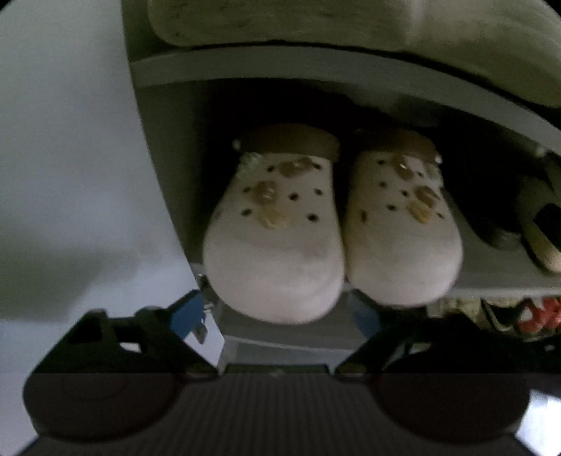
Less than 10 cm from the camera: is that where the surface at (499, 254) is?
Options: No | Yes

No

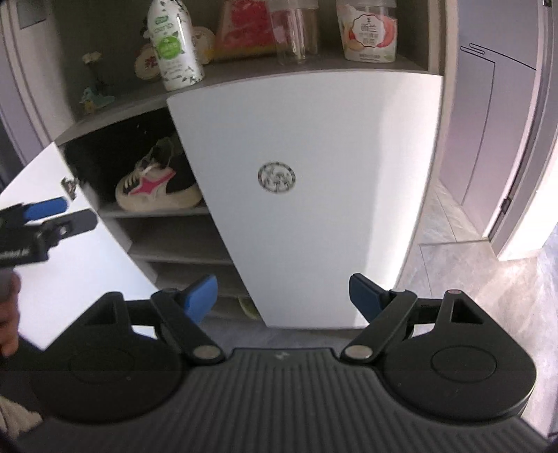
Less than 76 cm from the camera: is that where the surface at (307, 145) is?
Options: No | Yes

Yes

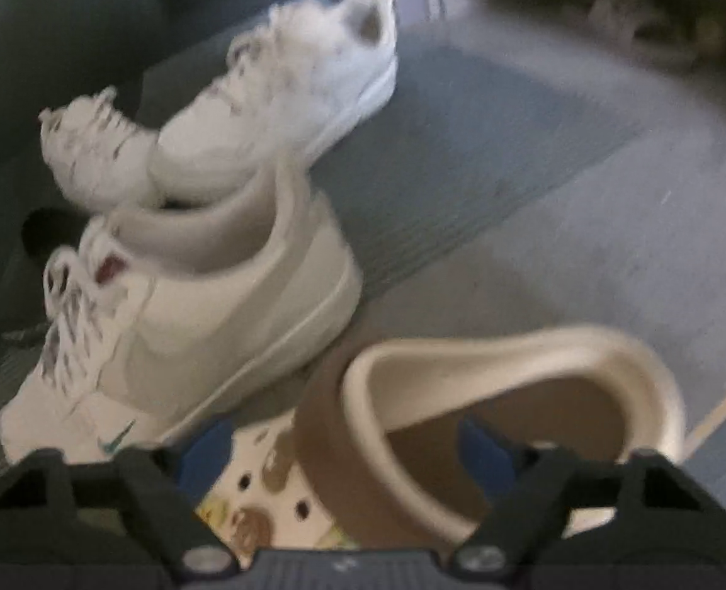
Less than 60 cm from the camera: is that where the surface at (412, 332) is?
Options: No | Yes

Yes

